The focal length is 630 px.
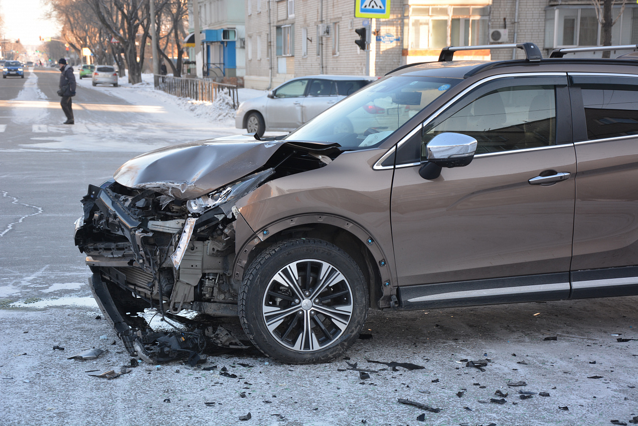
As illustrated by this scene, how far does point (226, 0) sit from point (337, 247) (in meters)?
49.5

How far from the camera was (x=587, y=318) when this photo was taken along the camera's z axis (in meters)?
4.86

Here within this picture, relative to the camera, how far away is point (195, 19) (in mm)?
31031

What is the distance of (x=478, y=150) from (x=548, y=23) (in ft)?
84.1

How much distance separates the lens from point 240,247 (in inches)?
148

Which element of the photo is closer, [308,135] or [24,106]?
[308,135]

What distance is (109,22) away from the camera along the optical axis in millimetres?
65312

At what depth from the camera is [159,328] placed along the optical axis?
4.42m

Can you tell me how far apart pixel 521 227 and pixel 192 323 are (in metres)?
2.36

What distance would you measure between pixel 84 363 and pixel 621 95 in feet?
12.9

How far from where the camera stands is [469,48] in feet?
16.2

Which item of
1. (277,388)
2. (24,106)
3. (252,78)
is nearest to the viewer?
(277,388)

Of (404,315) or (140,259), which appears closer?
(140,259)

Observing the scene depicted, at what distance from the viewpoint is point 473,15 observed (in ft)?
87.7

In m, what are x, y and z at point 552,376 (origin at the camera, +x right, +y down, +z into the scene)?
(1.40, 0.98, 3.76)

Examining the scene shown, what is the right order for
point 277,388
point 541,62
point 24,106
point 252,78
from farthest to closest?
point 252,78
point 24,106
point 541,62
point 277,388

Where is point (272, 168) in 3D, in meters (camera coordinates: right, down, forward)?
(-0.29, -0.28, 3.95)

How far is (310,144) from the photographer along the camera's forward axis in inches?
153

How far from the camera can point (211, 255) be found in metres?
3.84

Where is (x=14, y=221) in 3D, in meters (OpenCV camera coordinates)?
(-3.68, 0.10, 7.58)

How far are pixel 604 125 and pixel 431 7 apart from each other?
77.6 feet

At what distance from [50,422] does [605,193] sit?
355 centimetres

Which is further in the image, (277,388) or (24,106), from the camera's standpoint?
(24,106)
